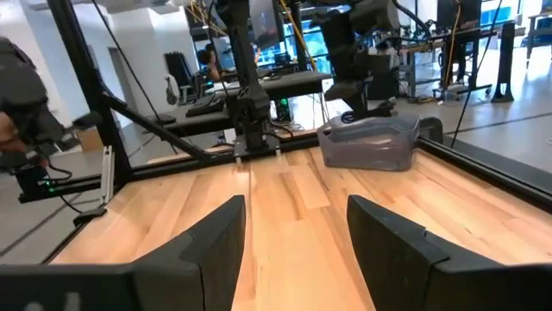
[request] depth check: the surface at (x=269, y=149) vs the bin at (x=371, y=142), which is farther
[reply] The surface at (x=269, y=149)
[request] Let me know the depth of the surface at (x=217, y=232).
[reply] About 0.071 m
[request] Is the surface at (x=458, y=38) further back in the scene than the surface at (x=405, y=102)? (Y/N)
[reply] N
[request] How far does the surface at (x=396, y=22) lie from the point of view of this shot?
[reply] About 0.462 m
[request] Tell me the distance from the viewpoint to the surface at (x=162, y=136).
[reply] About 0.735 m
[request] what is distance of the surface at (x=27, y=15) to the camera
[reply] About 4.085 m
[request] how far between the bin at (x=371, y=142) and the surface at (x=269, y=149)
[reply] About 0.281 m
